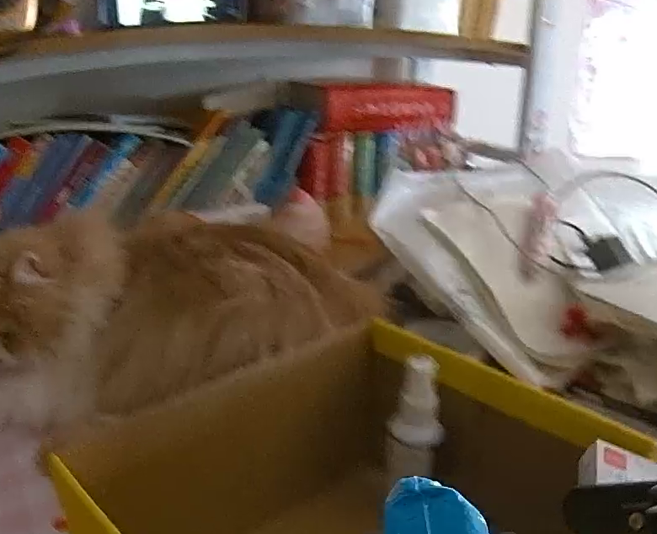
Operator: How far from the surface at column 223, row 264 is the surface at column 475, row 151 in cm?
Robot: around 50.6 cm
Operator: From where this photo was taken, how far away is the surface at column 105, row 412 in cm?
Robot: around 46.8 cm
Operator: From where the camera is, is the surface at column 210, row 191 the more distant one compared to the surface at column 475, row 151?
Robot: nope
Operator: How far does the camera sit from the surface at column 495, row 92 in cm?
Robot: around 99.0 cm
